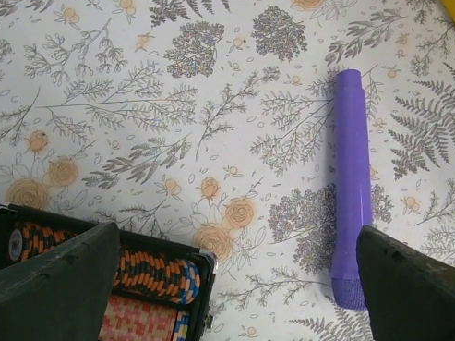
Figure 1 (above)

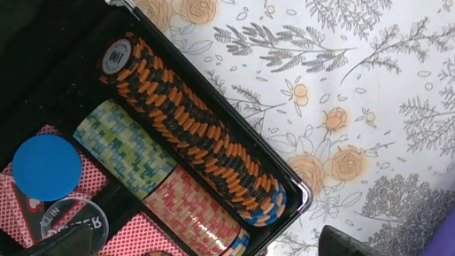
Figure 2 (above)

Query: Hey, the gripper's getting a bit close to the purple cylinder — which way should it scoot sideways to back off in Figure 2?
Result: left
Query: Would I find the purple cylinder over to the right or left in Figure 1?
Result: right
